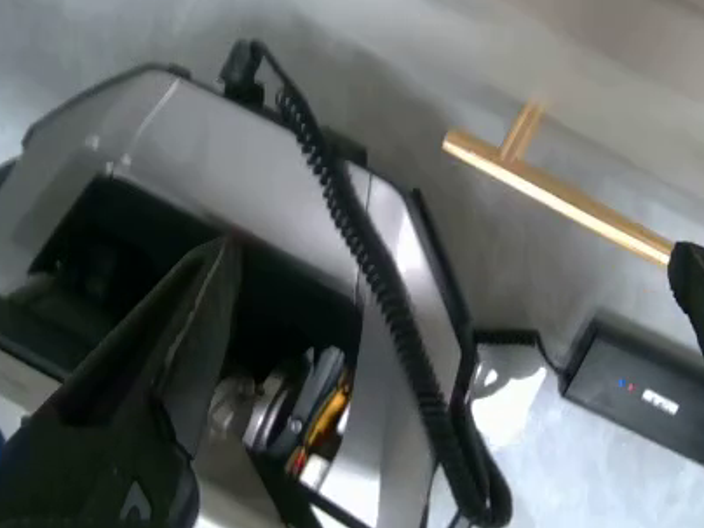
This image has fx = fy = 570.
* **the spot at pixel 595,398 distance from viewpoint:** 64.0 centimeters
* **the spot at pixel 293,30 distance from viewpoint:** 73.7 centimeters
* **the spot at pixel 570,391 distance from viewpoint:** 64.9 centimeters
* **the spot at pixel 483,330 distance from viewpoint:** 70.0 centimeters
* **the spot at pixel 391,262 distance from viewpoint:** 45.4 centimeters
